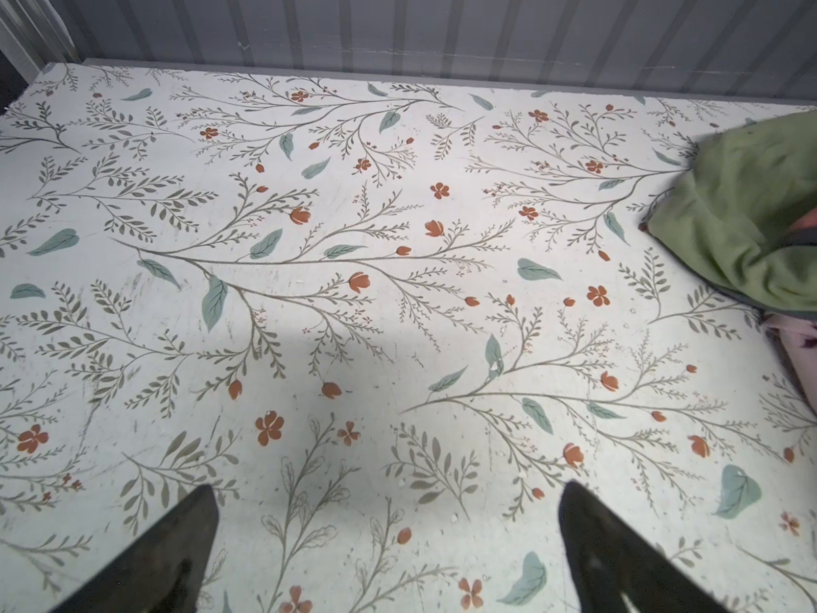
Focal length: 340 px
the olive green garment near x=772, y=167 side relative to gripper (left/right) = right
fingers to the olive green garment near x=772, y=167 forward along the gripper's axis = 212 millimetres
